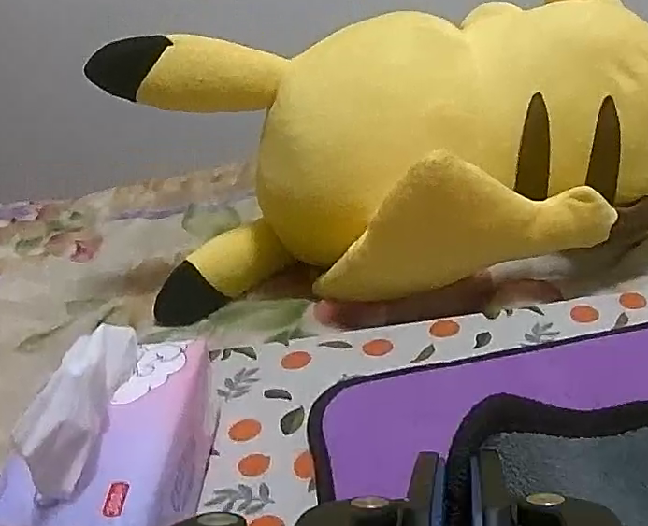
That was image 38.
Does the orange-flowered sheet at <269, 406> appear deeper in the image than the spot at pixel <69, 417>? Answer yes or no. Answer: Yes.
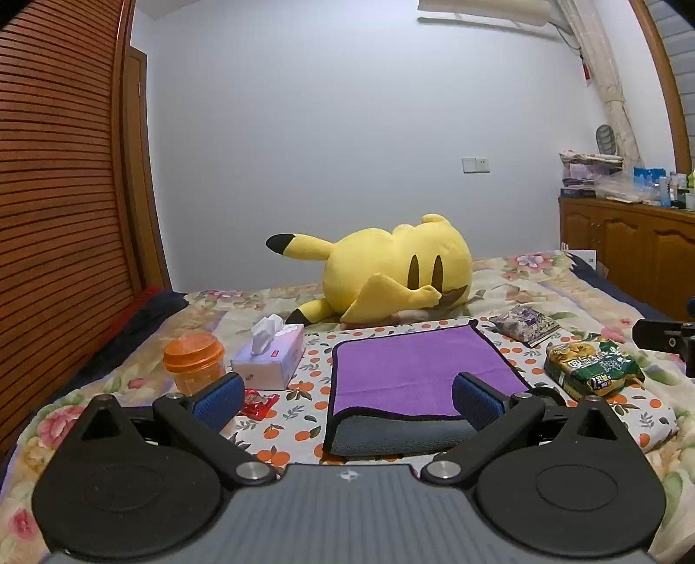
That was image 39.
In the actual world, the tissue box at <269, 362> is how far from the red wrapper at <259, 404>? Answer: It comes to 6.8 centimetres.
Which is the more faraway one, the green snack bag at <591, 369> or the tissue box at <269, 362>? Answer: The tissue box sits farther back.
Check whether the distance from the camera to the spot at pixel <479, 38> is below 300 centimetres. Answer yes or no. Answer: Yes.
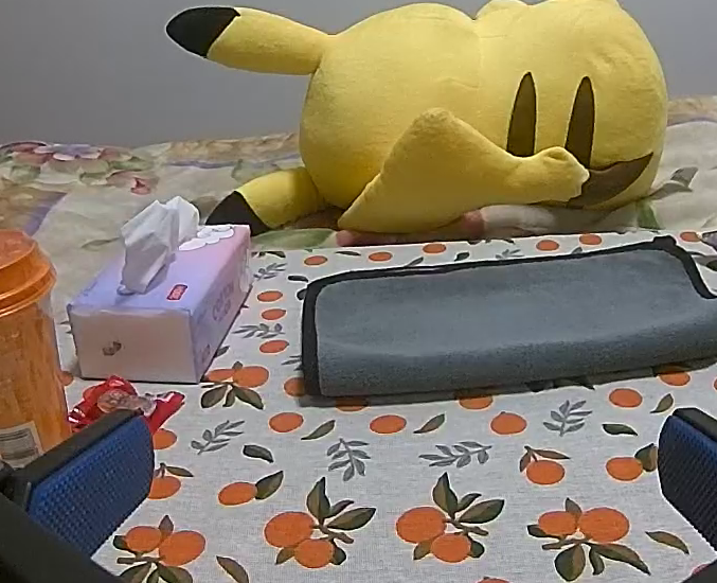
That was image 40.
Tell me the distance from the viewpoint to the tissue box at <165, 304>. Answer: About 49.2 centimetres from the camera.
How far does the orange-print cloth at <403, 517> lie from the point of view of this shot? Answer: It's 37.8 centimetres away.
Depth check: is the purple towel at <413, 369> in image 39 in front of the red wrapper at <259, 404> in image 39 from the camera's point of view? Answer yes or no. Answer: No.
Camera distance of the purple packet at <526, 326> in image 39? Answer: Maybe 55.4 centimetres.
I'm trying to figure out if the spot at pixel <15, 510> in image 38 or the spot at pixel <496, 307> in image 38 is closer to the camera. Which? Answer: That would be the spot at pixel <15, 510> in image 38.
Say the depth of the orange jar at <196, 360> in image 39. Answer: About 34.6 centimetres.
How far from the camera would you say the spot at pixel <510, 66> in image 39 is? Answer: Its depth is about 145.5 centimetres.
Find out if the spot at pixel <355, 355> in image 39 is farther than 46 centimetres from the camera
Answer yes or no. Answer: Yes.
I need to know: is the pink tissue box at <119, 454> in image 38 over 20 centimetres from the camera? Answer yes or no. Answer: Yes.
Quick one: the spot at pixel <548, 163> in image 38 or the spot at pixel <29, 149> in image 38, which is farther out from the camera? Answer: I think the spot at pixel <29, 149> in image 38.
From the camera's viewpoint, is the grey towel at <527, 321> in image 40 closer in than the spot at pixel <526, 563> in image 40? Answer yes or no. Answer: No.
